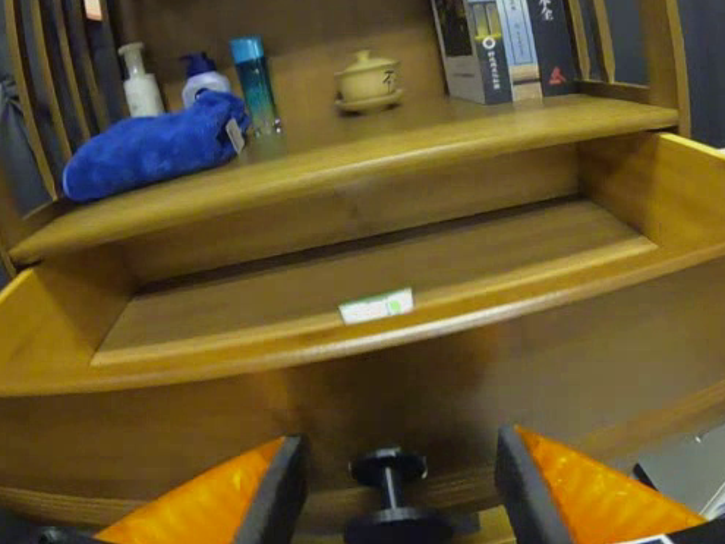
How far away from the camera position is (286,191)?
339 mm

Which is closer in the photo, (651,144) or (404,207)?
(651,144)

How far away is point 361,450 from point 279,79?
607mm

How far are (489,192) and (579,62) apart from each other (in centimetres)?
20.6

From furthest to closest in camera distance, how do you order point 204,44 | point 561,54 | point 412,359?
1. point 204,44
2. point 561,54
3. point 412,359

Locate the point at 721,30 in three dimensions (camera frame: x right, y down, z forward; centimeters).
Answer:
(88.3, -68.4, 79.0)

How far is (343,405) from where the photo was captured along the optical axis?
0.479 feet

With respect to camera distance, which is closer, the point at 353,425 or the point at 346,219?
the point at 353,425

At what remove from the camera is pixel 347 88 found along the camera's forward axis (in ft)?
1.832

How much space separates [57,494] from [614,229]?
0.510 metres

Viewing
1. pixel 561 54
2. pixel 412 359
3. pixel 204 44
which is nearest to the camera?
pixel 412 359

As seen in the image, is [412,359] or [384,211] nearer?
[412,359]

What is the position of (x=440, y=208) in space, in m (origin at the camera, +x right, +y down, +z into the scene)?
(0.089, -0.083, 0.542)

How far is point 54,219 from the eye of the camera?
42.2 cm

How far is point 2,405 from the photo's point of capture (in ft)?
0.482

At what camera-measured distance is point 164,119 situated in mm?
435

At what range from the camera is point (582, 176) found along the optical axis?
518 mm

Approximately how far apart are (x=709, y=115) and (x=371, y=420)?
4.114 feet

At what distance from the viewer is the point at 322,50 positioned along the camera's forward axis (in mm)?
600

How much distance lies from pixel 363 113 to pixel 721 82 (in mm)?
990

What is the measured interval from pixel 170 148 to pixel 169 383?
0.355 m

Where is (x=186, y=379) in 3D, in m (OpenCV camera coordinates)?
(-0.055, 0.038, 0.140)

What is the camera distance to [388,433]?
15.3 centimetres
